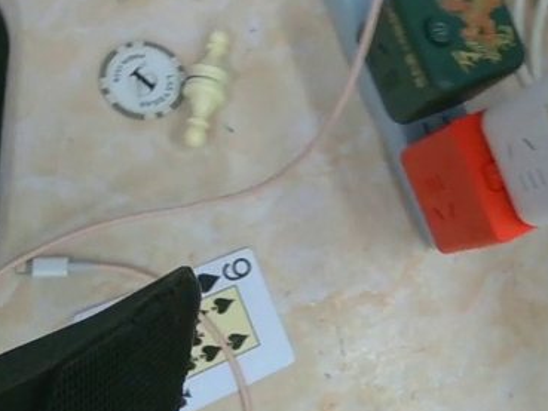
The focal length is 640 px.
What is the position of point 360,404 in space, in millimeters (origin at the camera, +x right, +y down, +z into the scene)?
(46, 104, 335)

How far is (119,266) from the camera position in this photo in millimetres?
320

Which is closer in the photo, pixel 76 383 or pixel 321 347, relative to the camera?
pixel 76 383

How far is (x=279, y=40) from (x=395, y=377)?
193 mm

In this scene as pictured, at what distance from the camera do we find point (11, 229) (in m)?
0.315

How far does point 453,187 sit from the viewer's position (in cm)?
29.0

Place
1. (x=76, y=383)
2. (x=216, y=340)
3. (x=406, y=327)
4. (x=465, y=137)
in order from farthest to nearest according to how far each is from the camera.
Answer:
(x=406, y=327) > (x=216, y=340) > (x=465, y=137) > (x=76, y=383)

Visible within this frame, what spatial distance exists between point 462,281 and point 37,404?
30.4cm

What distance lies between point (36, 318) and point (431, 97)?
0.669 ft

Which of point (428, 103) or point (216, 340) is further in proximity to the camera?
point (216, 340)

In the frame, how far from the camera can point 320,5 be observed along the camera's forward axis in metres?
0.363

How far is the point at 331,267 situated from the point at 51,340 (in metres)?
0.246

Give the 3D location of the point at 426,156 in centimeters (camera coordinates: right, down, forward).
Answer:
(7.4, -2.3, 30.1)

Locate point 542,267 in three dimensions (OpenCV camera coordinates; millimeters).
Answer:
(163, 38, 369)

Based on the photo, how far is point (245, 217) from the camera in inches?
13.26

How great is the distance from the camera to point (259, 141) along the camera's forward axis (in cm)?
34.4

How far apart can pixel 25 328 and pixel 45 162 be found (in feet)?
0.249

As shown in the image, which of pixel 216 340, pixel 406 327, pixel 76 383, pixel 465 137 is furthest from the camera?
pixel 406 327

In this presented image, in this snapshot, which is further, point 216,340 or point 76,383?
point 216,340

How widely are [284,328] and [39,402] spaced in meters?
0.251

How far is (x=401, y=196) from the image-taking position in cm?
35.7

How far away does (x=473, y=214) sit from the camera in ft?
0.922

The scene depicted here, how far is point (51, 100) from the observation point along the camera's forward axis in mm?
326
